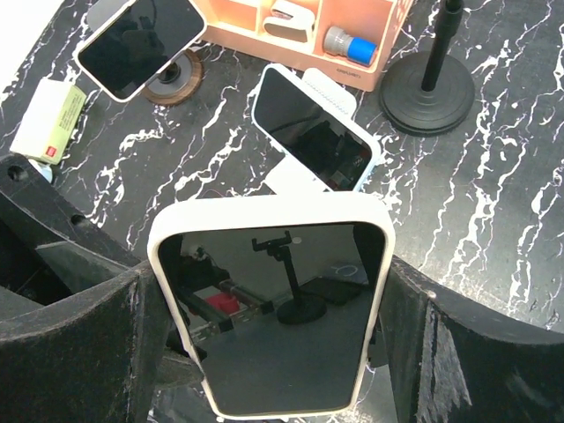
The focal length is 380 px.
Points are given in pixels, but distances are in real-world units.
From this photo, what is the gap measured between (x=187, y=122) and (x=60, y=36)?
0.281 metres

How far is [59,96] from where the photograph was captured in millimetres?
537

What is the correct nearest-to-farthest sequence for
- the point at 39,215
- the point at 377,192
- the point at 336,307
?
the point at 336,307 → the point at 39,215 → the point at 377,192

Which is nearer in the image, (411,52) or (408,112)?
(408,112)

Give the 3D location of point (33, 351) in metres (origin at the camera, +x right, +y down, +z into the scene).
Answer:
(-0.044, 0.025, 0.069)

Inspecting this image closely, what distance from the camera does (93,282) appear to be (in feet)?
0.579

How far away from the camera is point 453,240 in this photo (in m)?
0.421

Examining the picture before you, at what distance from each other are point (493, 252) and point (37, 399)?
1.439 ft

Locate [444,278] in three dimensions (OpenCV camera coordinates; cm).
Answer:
(18.0, 7.3, 41.3)

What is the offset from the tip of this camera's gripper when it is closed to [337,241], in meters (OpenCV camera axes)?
(0.018, -0.010, -0.034)

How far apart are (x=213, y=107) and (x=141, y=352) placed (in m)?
0.452

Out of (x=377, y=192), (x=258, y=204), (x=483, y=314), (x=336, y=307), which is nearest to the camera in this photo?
(x=483, y=314)

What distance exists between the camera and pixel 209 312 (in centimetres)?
13.8

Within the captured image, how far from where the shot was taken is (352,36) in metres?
0.483

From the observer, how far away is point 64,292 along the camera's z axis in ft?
0.633

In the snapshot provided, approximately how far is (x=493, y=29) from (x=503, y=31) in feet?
0.039

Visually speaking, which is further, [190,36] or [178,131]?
[178,131]

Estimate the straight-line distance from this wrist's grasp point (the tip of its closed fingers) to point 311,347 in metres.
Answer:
0.039

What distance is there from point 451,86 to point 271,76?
221mm

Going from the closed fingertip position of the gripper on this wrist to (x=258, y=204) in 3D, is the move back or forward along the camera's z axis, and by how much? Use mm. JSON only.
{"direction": "back", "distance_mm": 39}

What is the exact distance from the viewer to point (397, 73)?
1.537 ft

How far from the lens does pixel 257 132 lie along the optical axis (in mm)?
503

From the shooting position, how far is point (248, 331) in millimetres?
146

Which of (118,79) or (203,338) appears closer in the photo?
(203,338)

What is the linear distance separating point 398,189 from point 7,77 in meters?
0.619

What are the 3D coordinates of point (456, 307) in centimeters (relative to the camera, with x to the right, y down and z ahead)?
(4.1, 2.2, 8.8)

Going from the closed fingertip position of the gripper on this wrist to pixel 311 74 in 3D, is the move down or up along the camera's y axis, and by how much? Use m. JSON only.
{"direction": "up", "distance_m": 0.154}
